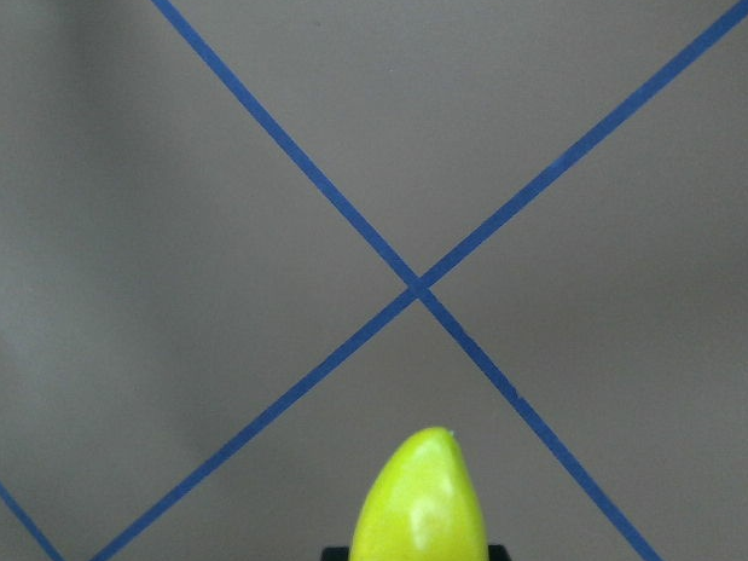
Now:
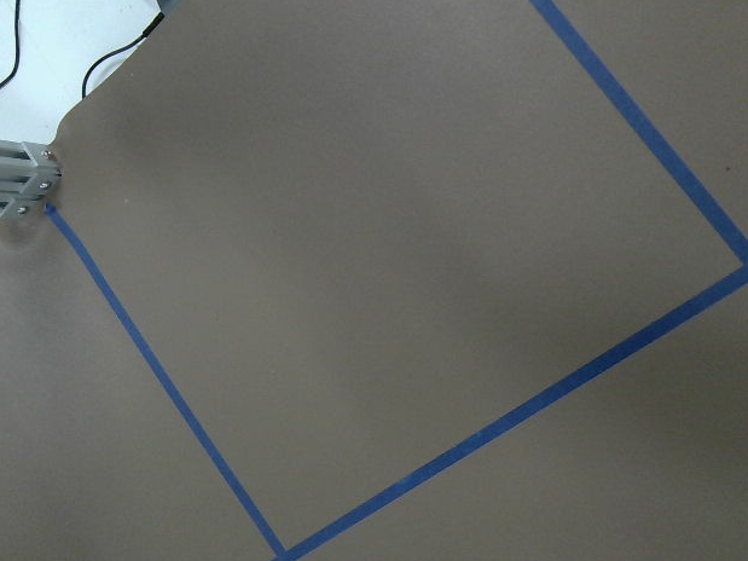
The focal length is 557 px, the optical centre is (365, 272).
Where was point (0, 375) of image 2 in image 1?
[40, 152]
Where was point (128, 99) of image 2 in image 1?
out of view
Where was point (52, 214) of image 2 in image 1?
out of view
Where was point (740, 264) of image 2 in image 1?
out of view
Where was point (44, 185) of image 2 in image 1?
out of view
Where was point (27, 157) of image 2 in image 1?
out of view
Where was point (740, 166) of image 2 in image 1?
out of view
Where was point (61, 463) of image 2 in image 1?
[127, 241]
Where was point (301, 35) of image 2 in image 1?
out of view
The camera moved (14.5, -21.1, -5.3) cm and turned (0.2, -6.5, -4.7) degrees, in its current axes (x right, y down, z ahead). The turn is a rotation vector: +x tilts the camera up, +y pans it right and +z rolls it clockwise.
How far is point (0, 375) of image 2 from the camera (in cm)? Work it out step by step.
In image 1: (40, 152)
Lens distortion: small
Without the rotation = (40, 152) rotated by (-0.2, 6.5, 4.7) degrees = (130, 138)
Parallax in y = 138 - 375 = -237 px
Pixels from centre = 138 - 272 = -134 px
Depth = (focal length · move down - pixels from centre · move ahead) / parallax = (557 · (-21.1) - (-134) · (-5.3)) / (-237) = (-11752.7 - 710.2) / (-237) = -12462.9 / (-237) = 52.6 cm
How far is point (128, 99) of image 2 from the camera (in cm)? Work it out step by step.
In image 1: out of view, so can't triangulate
Depth by eye ≈ 45.5 cm
